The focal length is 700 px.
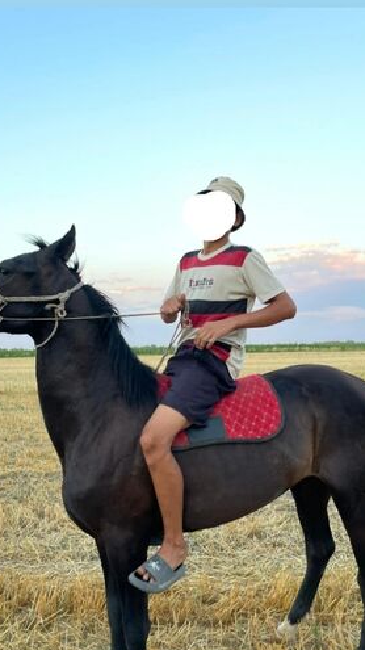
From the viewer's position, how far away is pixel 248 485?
3.81 meters

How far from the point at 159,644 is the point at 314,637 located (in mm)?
1015

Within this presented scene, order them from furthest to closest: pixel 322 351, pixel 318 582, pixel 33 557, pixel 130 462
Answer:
pixel 322 351, pixel 33 557, pixel 318 582, pixel 130 462

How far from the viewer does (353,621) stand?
4.82 m

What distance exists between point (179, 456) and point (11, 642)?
182 cm

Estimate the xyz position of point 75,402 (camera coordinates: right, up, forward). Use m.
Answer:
(-0.57, -0.41, 3.72)

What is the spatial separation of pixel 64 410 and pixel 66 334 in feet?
1.34

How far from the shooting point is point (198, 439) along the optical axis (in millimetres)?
3687

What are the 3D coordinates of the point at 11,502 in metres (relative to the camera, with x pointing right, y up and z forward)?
(-2.05, -2.12, 8.28)

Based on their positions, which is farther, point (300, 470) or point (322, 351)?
point (322, 351)

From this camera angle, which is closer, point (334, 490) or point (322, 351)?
point (334, 490)

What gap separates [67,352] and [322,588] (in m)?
2.89

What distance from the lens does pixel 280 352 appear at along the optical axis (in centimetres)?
5705

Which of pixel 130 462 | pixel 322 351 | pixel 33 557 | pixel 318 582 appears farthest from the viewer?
pixel 322 351

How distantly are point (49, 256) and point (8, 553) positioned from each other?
12.1ft

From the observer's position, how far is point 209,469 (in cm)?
371

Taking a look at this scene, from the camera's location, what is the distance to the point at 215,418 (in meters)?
3.78

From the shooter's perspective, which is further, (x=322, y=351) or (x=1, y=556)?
(x=322, y=351)

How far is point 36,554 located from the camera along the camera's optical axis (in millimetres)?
6323

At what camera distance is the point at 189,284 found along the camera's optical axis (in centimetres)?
386

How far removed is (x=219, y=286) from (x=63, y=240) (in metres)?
0.86

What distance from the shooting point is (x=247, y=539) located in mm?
6864

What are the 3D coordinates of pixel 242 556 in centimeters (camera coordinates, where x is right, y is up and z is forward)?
(54, -209, 630)
